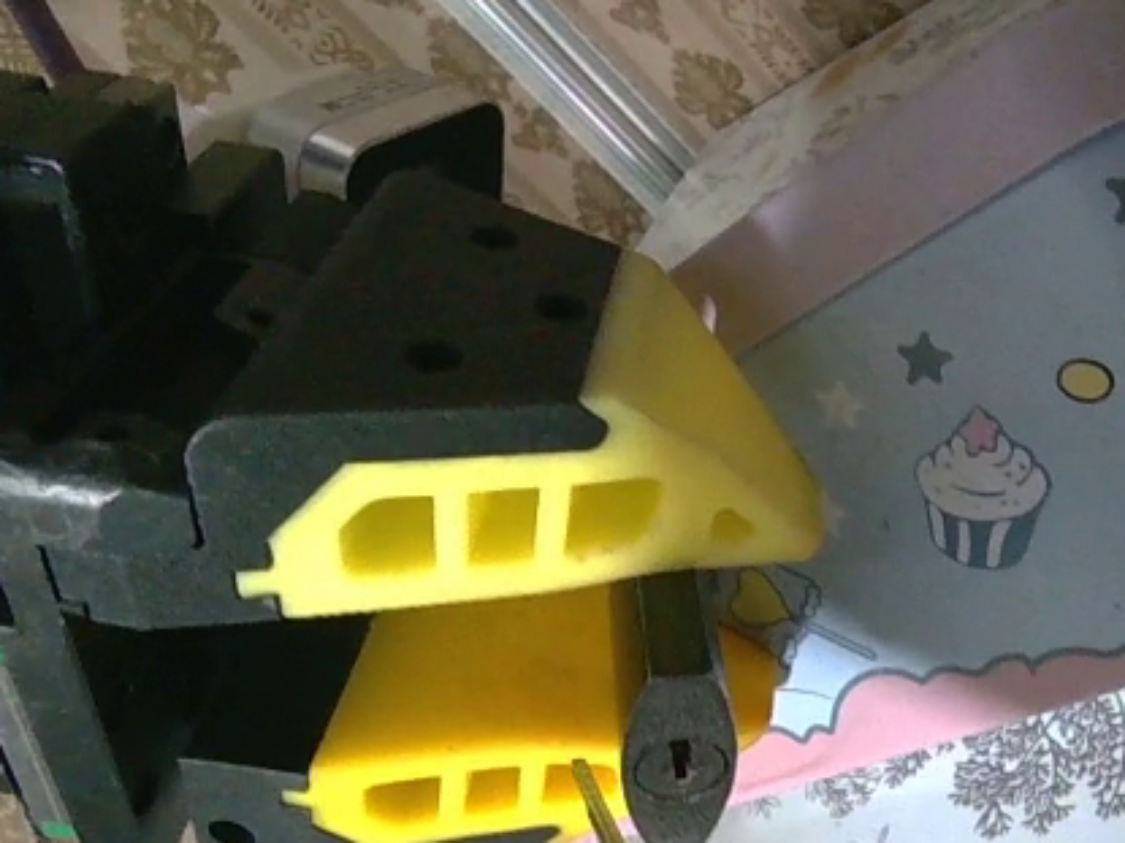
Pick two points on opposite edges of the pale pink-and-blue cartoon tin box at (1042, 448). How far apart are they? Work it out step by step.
Real size ≈ 7.6 cm
Edge pixels: (932, 84), (1114, 686)
Apparent size = sqrt((1114 - 932)^2 + (686 - 84)^2) = 629 px
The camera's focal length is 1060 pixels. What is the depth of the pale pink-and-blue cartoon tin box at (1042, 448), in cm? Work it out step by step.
Distance from the camera = focal length * real size / apparent size = 1060 * 7.6 / 629 = 12.8 cm
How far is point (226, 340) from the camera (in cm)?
11.7
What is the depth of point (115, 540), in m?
0.101
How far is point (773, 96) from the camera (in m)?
0.718
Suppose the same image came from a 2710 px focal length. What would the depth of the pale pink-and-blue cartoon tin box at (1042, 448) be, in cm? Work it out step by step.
Distance from the camera = focal length * real size / apparent size = 2710 * 7.6 / 629 = 32.7 cm
